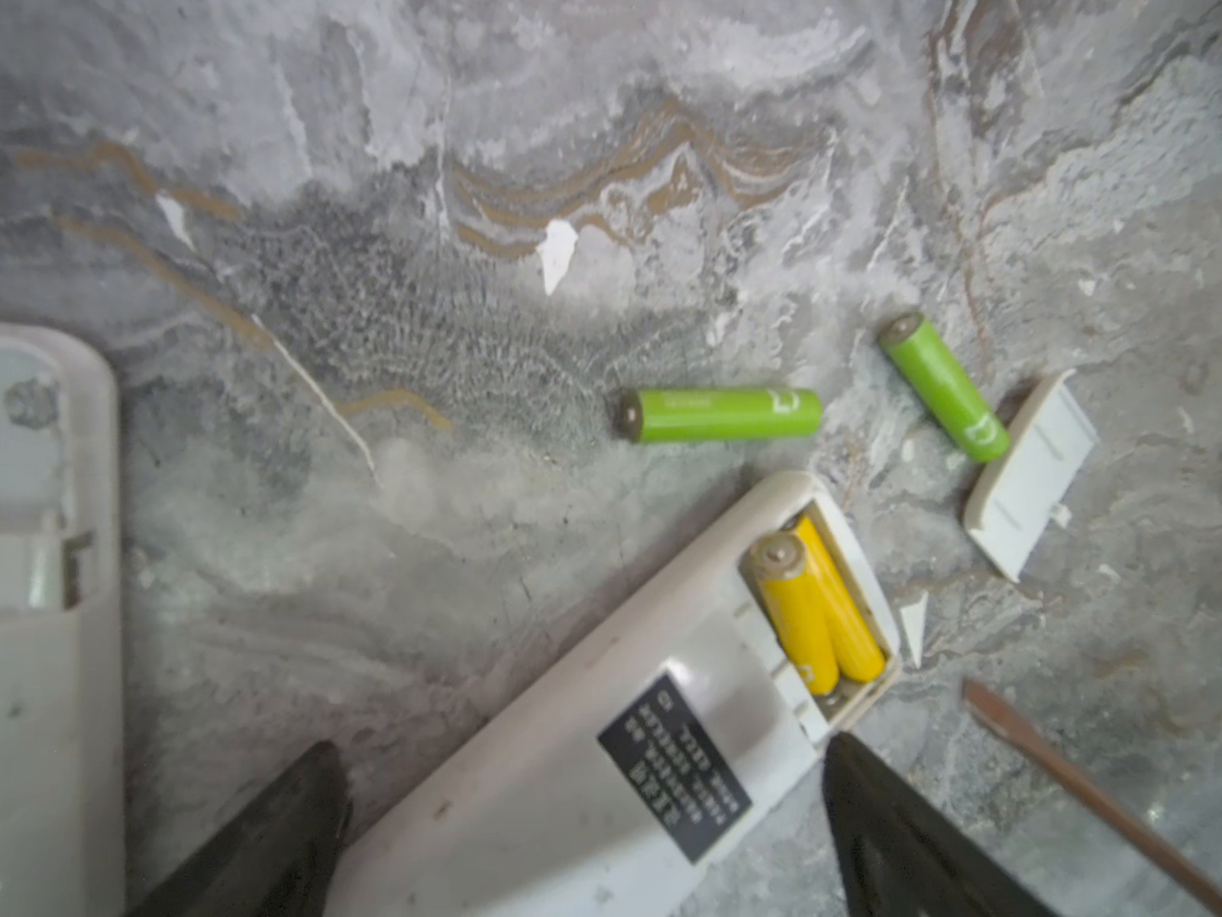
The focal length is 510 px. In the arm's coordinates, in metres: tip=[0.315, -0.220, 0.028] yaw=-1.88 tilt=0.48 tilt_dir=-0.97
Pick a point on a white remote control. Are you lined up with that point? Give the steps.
White remote control: at (538, 793)
Going straight down, the gripper lands at: (574, 767)
Gap right in the image: about -0.007 m
Gap up in the image: about -0.003 m
Image right, in the arm's axes = (cos(yaw), sin(yaw)) = (cos(-1.88), sin(-1.88)) = (-0.304, -0.953)
Image up, in the arm's axes = (-sin(yaw), cos(yaw)) = (0.953, -0.304)
Move = gap right * image right + gap up * image up = -0.007 * (-0.304, -0.953) + (-0.003) * (0.953, -0.304) = (-0.001, 0.008) m
New position = tip + move = (0.315, -0.220) + (-0.001, 0.008) = (0.314, -0.212) m
Distance to move = sqrt((-0.001)^2 + 0.008^2) = 0.008 m
Lined up (within 0.02 m)? 0.008 < 0.02, so yes
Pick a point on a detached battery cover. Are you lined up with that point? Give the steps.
Detached battery cover: at (1030, 476)
Going straight down, the gripper lands at: (574, 767)
Gap right in the image: about 0.141 m
Gap up in the image: about 0.045 m
Image right, in the arm's axes = (cos(yaw), sin(yaw)) = (cos(-1.88), sin(-1.88)) = (-0.304, -0.953)
Image up, in the arm's axes = (-sin(yaw), cos(yaw)) = (0.953, -0.304)
Move = gap right * image right + gap up * image up = 0.141 * (-0.304, -0.953) + 0.045 * (0.953, -0.304) = (0.000, -0.148) m
New position = tip + move = (0.315, -0.220) + (0.000, -0.148) = (0.315, -0.368) m
Distance to move = sqrt(0.000^2 + (-0.148)^2) = 0.148 m
Lined up (within 0.02 m)? 0.148 >= 0.02, so no
